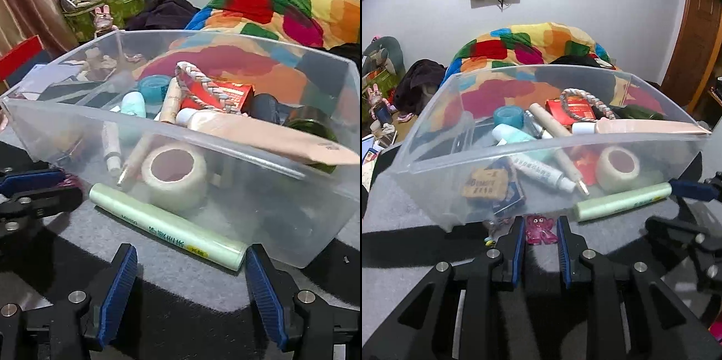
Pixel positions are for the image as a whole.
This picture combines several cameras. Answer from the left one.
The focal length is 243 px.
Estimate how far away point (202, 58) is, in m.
0.21
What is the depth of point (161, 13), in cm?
76.3
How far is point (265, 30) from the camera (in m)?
0.55
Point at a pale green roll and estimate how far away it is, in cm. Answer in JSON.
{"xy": [167, 226], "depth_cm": 13.0}
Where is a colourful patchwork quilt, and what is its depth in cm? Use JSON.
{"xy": [312, 20], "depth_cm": 53.9}
